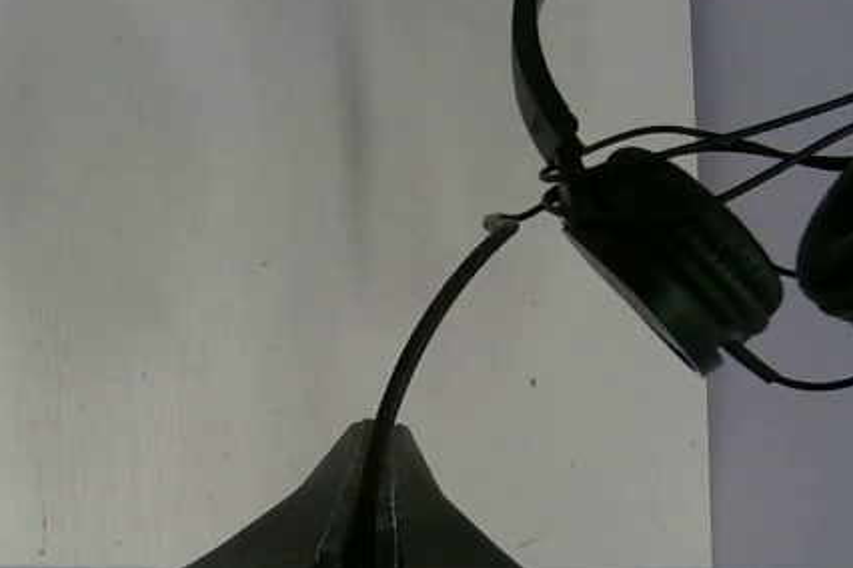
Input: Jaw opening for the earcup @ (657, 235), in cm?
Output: Something like 3.7 cm.
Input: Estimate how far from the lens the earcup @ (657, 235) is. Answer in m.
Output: Maybe 0.221 m.
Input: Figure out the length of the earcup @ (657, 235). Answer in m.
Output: Around 0.066 m, longest side.
